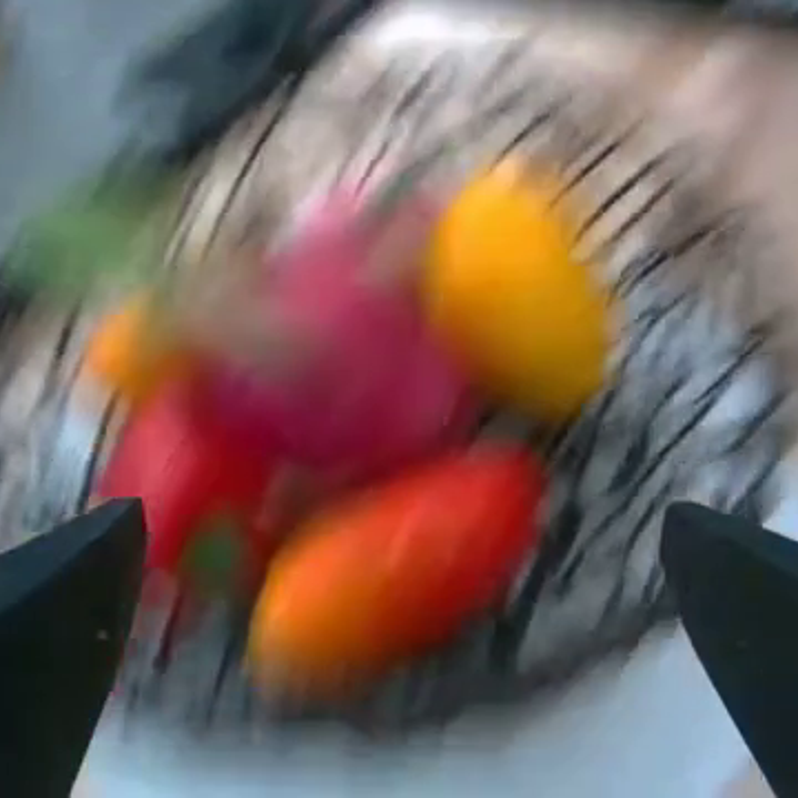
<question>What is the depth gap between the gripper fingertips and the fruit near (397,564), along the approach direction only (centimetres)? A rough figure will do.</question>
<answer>12</answer>
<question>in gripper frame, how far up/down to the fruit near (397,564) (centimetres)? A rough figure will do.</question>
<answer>8 down</answer>
